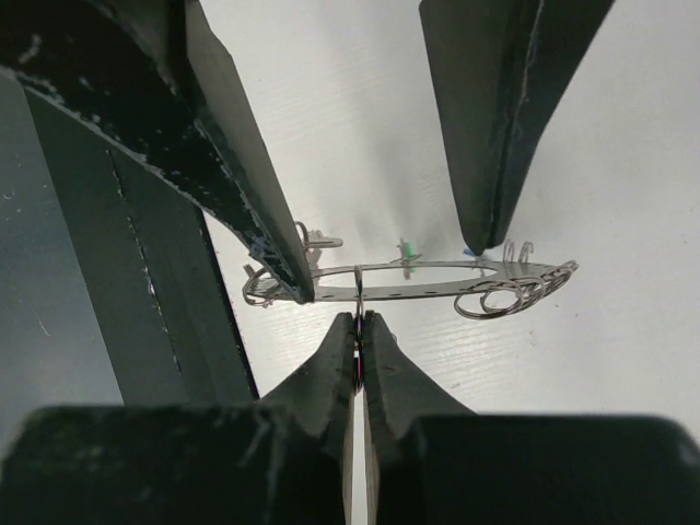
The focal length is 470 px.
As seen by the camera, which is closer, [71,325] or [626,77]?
[626,77]

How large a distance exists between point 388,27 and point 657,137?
0.216 metres

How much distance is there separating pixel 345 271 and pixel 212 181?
303mm

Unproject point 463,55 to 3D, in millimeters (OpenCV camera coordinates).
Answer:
(22, -40, 92)

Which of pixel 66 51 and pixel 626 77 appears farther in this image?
pixel 626 77

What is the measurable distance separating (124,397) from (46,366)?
0.283 feet

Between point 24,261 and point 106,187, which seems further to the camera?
point 24,261

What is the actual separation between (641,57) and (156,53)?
37.7 centimetres

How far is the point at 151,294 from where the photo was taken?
1.403 ft

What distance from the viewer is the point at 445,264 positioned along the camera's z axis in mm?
371

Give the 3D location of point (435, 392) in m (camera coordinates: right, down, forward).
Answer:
(0.016, 0.023, 0.085)

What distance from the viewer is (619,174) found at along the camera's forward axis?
343 millimetres

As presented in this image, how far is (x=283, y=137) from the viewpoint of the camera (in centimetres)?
39.1

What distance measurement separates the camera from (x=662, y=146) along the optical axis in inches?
13.19

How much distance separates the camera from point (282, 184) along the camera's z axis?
1.295 feet

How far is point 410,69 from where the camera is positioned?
36.6 cm

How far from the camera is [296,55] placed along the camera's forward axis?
0.382 metres

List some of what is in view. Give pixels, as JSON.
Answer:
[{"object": "hoop", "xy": [423, 272]}]
